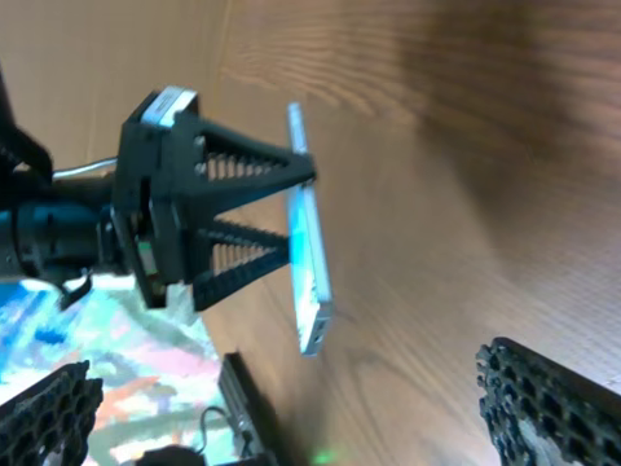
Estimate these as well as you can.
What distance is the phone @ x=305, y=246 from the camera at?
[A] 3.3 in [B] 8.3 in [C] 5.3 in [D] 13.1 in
[B]

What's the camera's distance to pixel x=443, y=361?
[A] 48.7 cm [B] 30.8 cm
[B]

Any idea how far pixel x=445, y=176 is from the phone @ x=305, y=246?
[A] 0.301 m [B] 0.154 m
[B]

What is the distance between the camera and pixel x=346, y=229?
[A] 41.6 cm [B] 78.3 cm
[A]

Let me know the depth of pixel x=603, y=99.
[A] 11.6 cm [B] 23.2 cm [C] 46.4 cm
[B]

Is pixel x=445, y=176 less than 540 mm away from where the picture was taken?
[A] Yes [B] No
[A]

